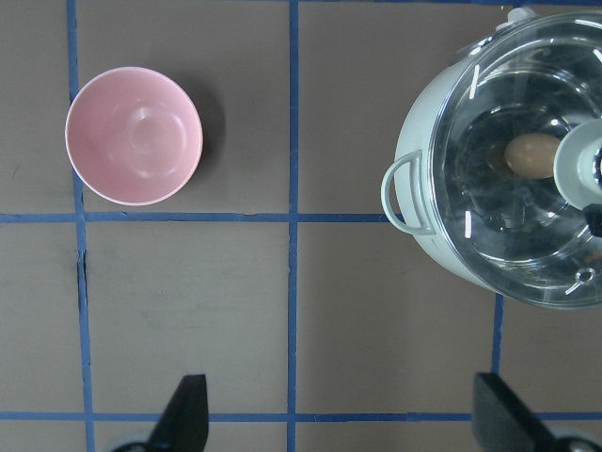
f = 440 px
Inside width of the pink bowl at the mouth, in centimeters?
12.7

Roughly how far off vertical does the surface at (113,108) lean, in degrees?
37

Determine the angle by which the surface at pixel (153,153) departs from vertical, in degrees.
89

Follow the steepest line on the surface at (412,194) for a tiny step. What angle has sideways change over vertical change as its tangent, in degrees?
9

